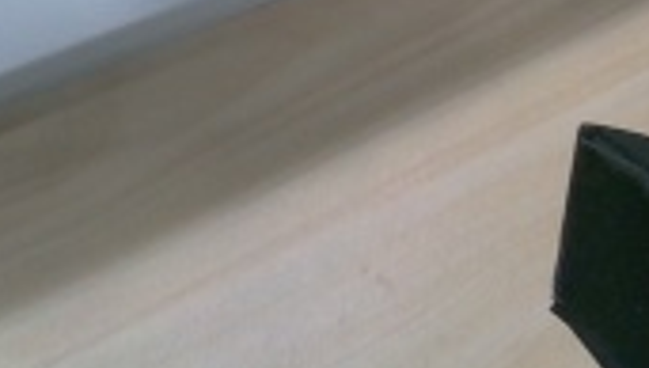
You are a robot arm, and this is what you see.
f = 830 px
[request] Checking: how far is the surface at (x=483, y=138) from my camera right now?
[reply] Estimated at 213 mm.
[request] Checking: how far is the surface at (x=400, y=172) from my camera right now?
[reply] Estimated at 202 mm.
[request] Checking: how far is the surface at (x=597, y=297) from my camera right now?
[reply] Estimated at 98 mm.
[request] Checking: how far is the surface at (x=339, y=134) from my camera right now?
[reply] Estimated at 205 mm.
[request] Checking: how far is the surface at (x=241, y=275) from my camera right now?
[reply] Estimated at 179 mm.
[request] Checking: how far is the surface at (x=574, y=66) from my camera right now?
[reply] Estimated at 233 mm.
